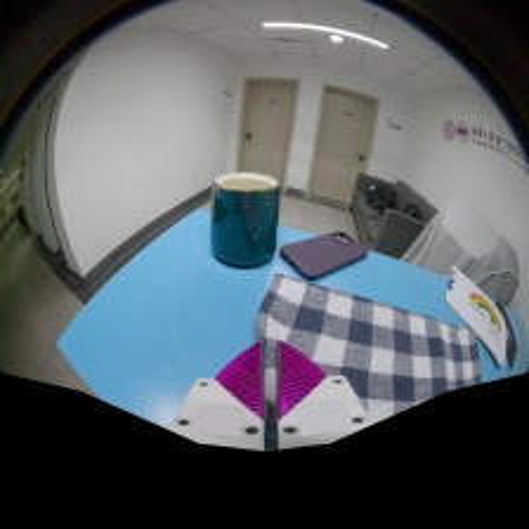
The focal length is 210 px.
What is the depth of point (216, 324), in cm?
21.8
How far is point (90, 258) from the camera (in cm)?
127.7
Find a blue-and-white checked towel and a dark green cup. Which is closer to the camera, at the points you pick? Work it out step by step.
Blue-and-white checked towel: pixel (395, 360), depth ~ 17.5 cm
Dark green cup: pixel (244, 206), depth ~ 25.0 cm
Compare the depths: 17.5 < 25.0
Answer: blue-and-white checked towel
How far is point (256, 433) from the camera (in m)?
0.061
